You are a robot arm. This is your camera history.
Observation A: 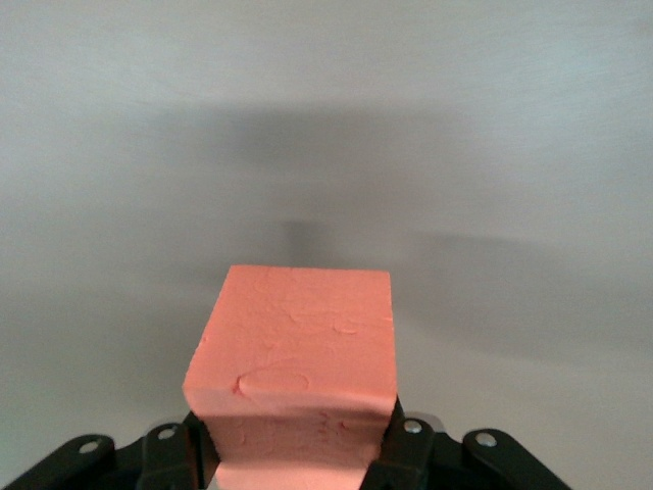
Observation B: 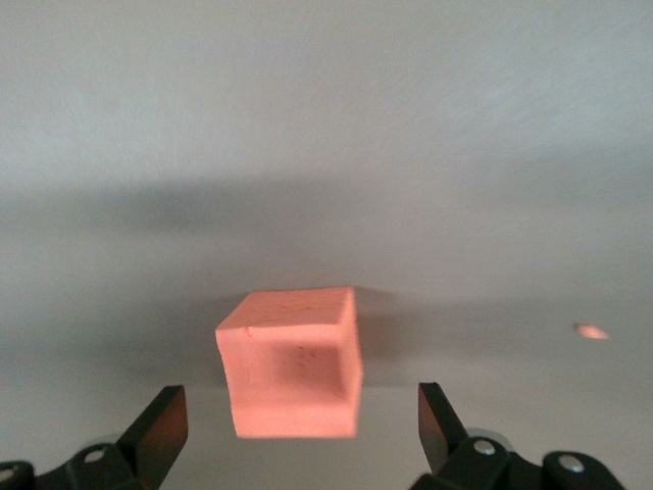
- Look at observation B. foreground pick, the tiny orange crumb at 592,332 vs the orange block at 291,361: the orange block
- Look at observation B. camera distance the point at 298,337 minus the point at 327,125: -42 millimeters
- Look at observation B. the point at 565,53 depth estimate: 191 millimeters
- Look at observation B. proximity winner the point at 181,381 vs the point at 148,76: the point at 148,76
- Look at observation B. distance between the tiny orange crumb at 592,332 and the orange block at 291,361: 172 millimeters
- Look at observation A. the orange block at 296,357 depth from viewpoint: 116 millimeters
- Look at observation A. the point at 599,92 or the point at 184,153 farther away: the point at 184,153
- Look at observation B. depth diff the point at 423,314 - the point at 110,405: -44 millimeters
